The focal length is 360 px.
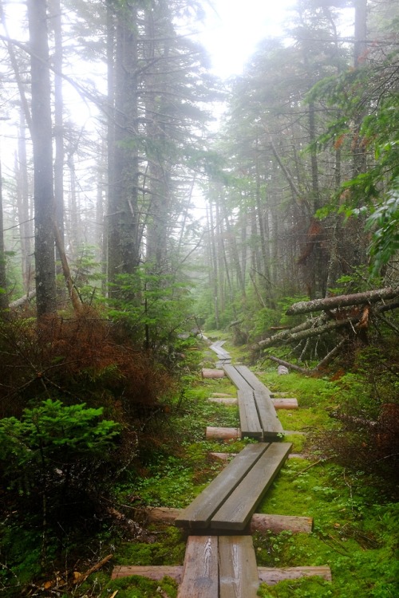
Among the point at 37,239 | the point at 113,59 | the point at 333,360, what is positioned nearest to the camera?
the point at 37,239

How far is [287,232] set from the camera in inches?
591

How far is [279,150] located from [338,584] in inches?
659

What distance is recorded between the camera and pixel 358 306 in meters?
9.01

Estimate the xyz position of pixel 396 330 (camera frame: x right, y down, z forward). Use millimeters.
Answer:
(3660, 586, 6719)

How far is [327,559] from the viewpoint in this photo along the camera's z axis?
324cm

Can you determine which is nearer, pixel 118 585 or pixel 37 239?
pixel 118 585

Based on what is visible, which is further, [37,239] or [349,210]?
[37,239]

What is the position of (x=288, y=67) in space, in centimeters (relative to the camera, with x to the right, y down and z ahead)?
(375, -976, 1521)

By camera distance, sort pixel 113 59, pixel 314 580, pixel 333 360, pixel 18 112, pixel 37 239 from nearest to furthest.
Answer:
pixel 314 580, pixel 37 239, pixel 333 360, pixel 113 59, pixel 18 112

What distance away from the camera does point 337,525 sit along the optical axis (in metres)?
3.68

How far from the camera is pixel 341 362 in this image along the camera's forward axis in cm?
866

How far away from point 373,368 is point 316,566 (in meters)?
3.82

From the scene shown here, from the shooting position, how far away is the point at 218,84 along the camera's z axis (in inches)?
571

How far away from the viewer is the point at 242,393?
833cm

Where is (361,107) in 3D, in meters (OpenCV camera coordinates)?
(2.78, -3.30, 6.21)

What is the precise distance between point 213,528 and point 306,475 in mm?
1725

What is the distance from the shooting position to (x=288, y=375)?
31.9 feet

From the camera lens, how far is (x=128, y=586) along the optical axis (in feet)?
9.85

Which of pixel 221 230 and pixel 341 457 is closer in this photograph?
pixel 341 457

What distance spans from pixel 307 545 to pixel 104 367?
293cm

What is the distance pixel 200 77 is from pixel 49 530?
1565 centimetres

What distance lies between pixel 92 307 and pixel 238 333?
12.3m
